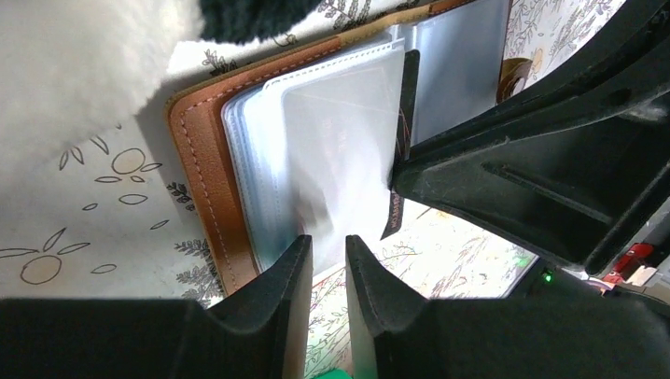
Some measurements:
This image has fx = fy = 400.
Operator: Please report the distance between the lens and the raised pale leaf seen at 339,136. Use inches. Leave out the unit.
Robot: 5.3
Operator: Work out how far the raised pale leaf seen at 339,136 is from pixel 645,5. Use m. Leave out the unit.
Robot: 0.119
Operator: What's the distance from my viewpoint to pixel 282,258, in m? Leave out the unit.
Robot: 0.114
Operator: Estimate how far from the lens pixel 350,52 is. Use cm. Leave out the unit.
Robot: 12.1
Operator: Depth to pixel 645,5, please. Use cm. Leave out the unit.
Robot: 14.1
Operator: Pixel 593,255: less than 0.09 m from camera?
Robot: No.
